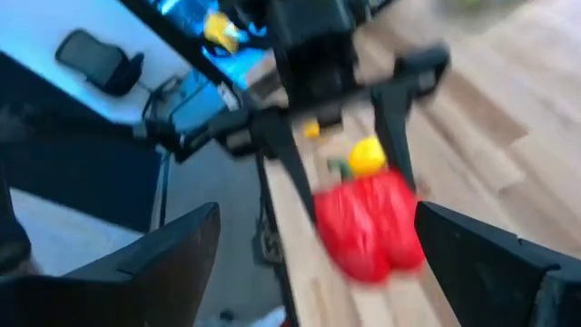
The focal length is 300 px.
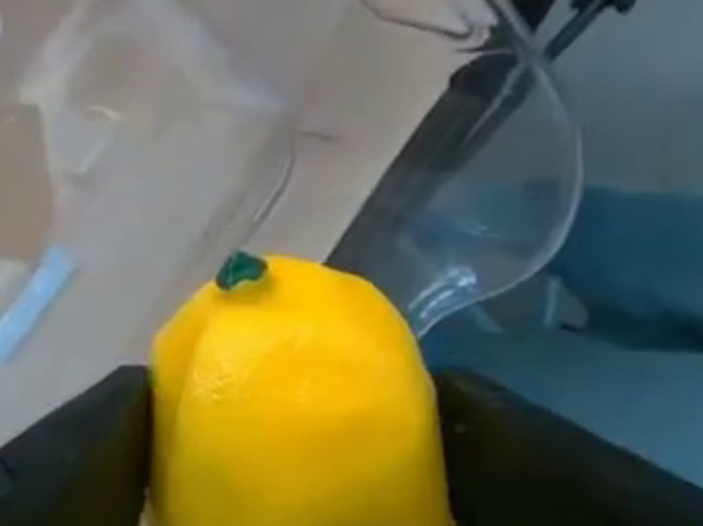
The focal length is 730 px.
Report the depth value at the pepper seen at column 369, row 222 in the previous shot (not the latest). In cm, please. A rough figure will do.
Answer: 18 cm
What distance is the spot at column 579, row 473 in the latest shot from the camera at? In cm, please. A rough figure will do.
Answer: 7 cm
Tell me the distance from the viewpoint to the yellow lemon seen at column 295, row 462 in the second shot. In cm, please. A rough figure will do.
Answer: 9 cm
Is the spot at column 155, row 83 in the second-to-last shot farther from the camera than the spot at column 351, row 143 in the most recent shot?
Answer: yes
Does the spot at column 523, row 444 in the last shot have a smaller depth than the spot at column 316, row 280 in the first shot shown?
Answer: yes
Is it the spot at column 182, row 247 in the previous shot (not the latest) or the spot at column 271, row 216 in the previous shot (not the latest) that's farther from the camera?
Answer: the spot at column 271, row 216 in the previous shot (not the latest)
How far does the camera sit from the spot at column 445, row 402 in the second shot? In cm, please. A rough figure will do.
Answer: 10 cm
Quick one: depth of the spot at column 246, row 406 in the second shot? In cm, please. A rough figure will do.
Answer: 9 cm
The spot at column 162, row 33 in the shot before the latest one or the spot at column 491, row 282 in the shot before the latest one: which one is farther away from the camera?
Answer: the spot at column 162, row 33 in the shot before the latest one
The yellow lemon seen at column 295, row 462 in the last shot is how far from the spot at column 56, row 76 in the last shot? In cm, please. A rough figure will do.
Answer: 17 cm
